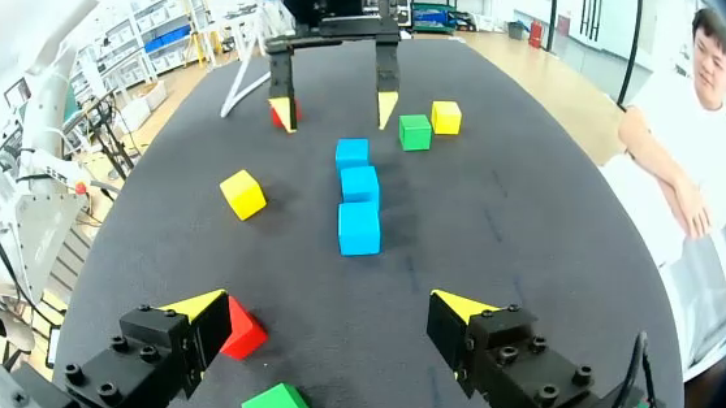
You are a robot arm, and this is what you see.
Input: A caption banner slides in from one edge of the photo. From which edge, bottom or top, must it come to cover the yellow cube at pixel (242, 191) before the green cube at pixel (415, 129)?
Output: bottom
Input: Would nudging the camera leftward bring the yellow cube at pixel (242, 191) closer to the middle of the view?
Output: yes
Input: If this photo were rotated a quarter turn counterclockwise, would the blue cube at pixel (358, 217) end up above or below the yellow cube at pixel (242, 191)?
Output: above
